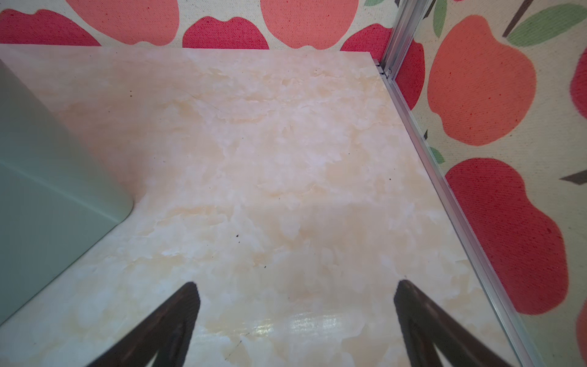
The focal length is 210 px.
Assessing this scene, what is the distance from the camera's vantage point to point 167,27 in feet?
1.327

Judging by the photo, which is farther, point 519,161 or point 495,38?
point 495,38

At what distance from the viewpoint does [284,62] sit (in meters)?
0.413

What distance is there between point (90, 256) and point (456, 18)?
56.4cm

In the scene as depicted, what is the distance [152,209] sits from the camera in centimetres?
23.6

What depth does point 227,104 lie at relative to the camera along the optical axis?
13.29 inches

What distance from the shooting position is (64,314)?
0.181m

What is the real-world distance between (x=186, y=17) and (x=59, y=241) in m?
0.403

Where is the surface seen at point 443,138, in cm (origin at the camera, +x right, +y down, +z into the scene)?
(25.1, -5.9, 35.1)

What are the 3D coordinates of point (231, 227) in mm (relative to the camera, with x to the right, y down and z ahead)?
(-74, 55, 231)

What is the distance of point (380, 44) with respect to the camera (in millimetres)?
460

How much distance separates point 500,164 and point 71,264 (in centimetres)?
49.5

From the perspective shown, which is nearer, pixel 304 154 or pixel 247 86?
pixel 304 154

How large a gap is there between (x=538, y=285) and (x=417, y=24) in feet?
1.418

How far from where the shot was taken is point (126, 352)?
0.206ft

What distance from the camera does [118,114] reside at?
12.22 inches

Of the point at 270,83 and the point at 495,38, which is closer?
the point at 495,38

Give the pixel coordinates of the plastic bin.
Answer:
(47, 190)
